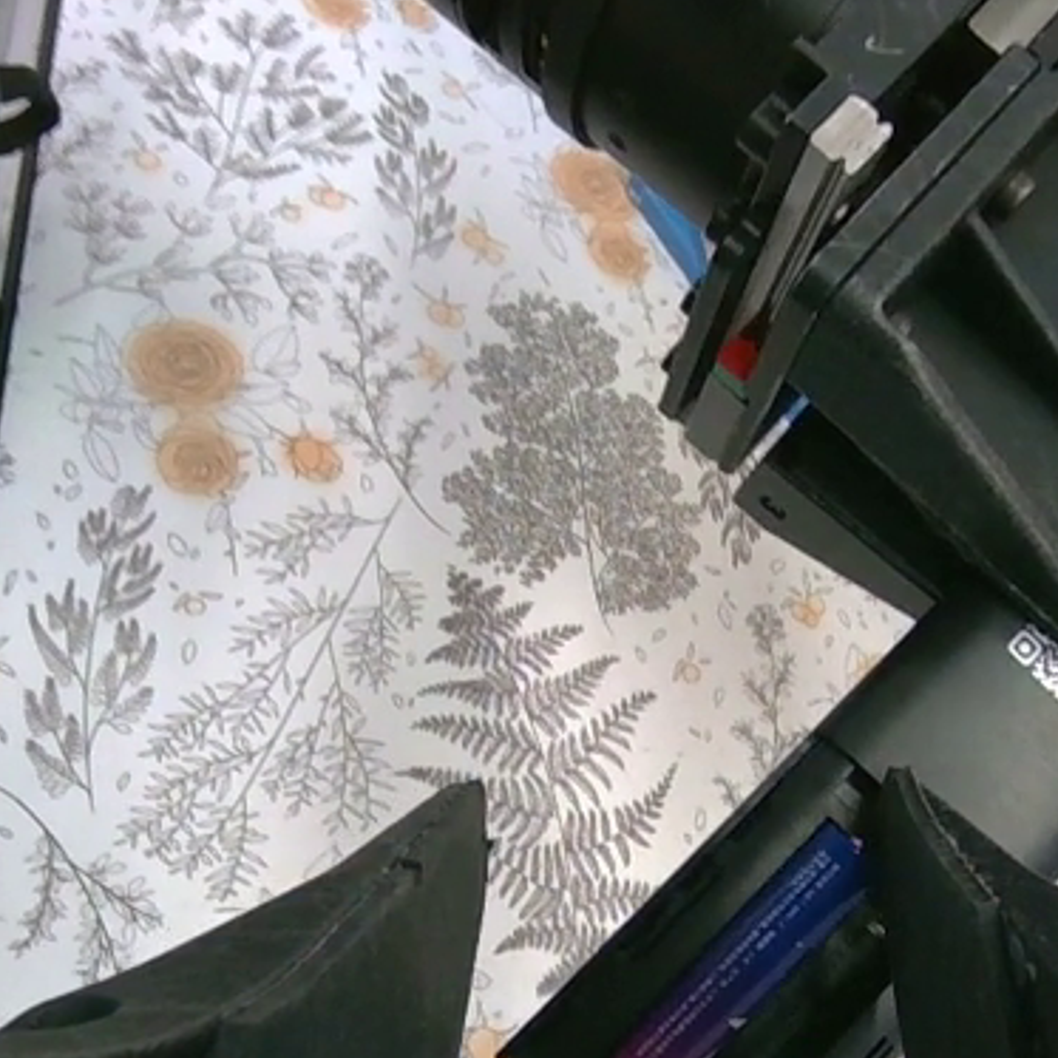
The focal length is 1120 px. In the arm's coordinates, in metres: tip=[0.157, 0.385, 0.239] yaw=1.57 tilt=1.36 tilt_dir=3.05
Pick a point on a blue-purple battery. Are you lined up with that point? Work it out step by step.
Blue-purple battery: at (812, 894)
Going straight down, the gripper lands at: (392, 1041)
Gap right in the picture ≈ 0.016 m
Gap up in the picture ≈ -0.012 m, ignoring height (the point only appears above the landing spot because of the viewpoint)
Picture right, in the arm's axes = (cos(yaw), sin(yaw)) = (cos(1.57), sin(1.57)) = (0.001, 1.000)
Picture up, in the arm's axes = (-sin(yaw), cos(yaw)) = (-1.000, 0.001)
Move = gap right * picture right + gap up * picture up = 0.016 * (0.001, 1.000) + (-0.012) * (-1.000, 0.001) = (0.012, 0.016) m
New position = tip + move = (0.157, 0.385) + (0.012, 0.016) = (0.169, 0.401) m
Length of the move = sqrt(0.012^2 + 0.016^2) = 0.02000 m
Lined up (within 0.02 m)? 0.02000 >= 0.02, so no
